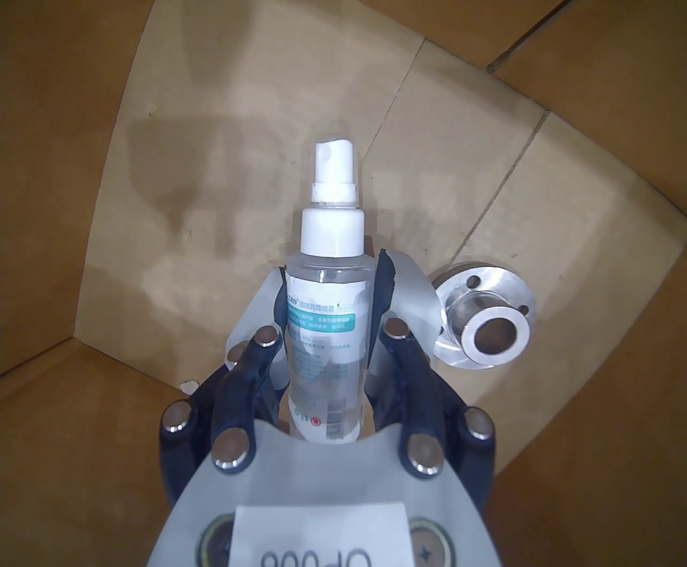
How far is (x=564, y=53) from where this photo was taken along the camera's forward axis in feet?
0.242

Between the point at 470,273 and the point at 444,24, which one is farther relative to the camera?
the point at 470,273

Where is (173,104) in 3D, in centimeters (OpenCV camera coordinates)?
(-7.3, -8.0, 11.5)

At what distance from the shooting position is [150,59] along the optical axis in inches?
4.32

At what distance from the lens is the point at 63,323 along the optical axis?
0.143 metres

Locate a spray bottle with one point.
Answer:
[328, 334]

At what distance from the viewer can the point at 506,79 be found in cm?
9.9

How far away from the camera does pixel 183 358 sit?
0.499 feet

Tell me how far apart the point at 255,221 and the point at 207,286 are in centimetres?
4.5

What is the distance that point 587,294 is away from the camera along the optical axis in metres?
0.123

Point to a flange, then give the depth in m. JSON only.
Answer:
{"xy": [486, 319], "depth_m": 0.115}

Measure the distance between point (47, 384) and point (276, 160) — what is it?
16.4 centimetres

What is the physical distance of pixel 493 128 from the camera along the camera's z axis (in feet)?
0.354

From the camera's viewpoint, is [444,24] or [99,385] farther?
[99,385]

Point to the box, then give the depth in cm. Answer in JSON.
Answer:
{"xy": [161, 160], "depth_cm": 12.3}

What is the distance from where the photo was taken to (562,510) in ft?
0.378

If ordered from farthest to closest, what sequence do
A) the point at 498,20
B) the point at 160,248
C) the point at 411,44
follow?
the point at 160,248 > the point at 411,44 > the point at 498,20

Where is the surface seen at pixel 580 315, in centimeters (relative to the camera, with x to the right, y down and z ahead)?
(13.2, 2.1, 12.6)

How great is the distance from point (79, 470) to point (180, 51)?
0.629 ft

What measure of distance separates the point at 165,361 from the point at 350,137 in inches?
6.36
